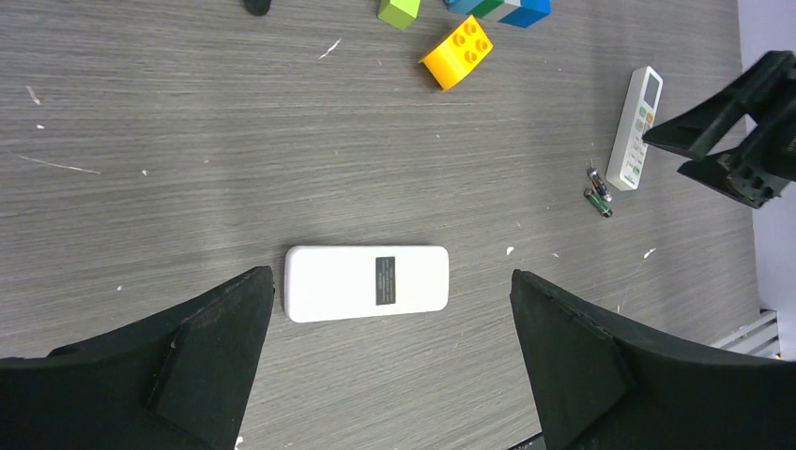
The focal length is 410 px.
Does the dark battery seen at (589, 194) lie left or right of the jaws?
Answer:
right
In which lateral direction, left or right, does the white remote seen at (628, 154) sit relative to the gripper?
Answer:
right
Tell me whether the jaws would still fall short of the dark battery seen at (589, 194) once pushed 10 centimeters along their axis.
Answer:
Yep.
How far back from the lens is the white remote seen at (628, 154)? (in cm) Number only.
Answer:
45.5
